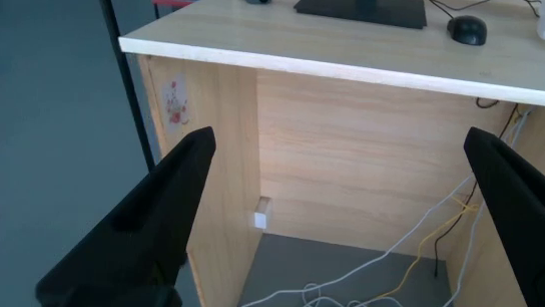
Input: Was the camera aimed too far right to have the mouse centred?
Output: no
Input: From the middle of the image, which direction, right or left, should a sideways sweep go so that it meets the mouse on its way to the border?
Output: right
